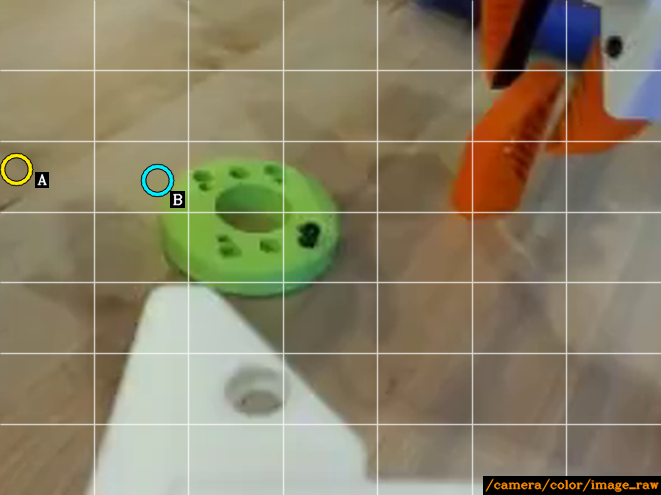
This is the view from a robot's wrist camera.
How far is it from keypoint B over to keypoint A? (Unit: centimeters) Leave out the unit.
7.2

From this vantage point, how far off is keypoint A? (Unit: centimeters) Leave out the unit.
43.4

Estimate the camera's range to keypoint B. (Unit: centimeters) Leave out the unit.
44.5

